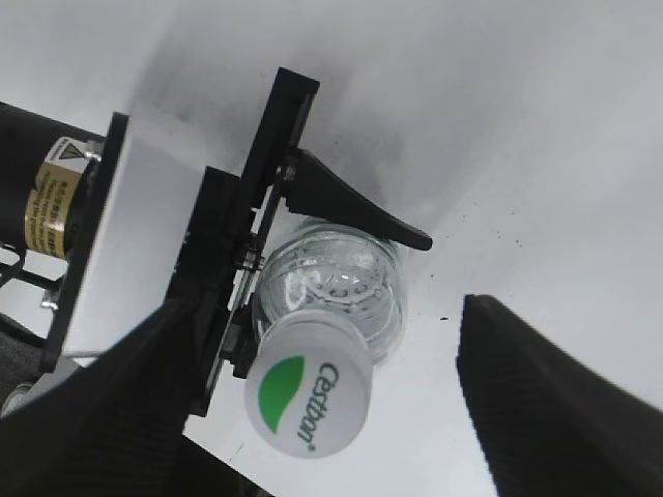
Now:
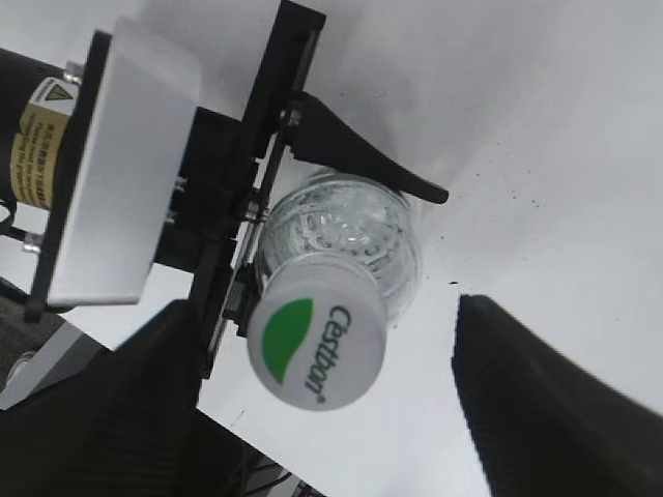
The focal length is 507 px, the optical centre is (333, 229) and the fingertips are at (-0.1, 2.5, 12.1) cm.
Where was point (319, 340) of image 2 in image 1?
[310, 394]
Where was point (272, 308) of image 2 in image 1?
[268, 364]
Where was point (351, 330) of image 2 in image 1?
[338, 385]
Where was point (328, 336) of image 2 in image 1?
[318, 390]
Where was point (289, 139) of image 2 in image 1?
[284, 190]
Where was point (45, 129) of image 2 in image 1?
[58, 186]
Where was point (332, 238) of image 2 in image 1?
[323, 285]
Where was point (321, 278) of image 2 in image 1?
[312, 336]
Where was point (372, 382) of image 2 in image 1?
[357, 432]
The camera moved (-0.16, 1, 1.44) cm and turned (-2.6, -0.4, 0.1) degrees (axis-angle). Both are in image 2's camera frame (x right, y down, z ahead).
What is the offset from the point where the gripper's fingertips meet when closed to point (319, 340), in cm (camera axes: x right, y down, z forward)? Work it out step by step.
Same point in image 1: (310, 394)
Lens distortion: small
Corrected for the turn = (310, 394) rotated by (2.6, 0.4, -0.1) degrees = (314, 369)
Parallax in y = 369 - 340 = 29 px
Pixels from centre = 369 - 229 = 140 px
Depth = (focal length * move down - pixels from centre * move ahead) / parallax = (507 * 1 - 140 * 1.44) / 29 = (507 - 201.6) / 29 = 305.4 / 29 = 10.5 cm
Right of the camera = (x - centre x) * depth / focal length = (319 - 333) * 10.5 / 507 = -0.3 cm
Down from the camera = (y - centre y) * depth / focal length = (340 - 229) * 10.5 / 507 = 2.3 cm
Offset = (right, down, depth) - fingertips = (-0.3, 2.3, 10.5) - (-0.1, 2.5, 12.1) = (-0.2, -0.2, -1.6) cm
Between the fingers? yes
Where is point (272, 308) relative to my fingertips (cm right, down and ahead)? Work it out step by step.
Same point in image 1: (268, 364)
Lens distortion: small
Corrected for the turn = (268, 364) rotated by (2.6, 0.4, -0.1) degrees = (272, 340)
Parallax in y = 340 - 308 = 32 px
Pixels from centre = 340 - 229 = 111 px
Depth = (focal length * move down - pixels from centre * move ahead) / parallax = (507 * 1 - 111 * 1.44) / 32 = (507 - 159.84) / 32 = 347.16 / 32 = 10.8 cm
Right of the camera = (x - centre x) * depth / focal length = (272 - 333) * 10.8 / 507 = -1.3 cm
Down from the camera = (y - centre y) * depth / focal length = (308 - 229) * 10.8 / 507 = 1.7 cm
Offset = (right, down, depth) - fingertips = (-1.3, 1.7, 10.8) - (-0.1, 2.5, 12.1) = (-1.2, -0.8, -1.3) cm
Between the fingers? maybe
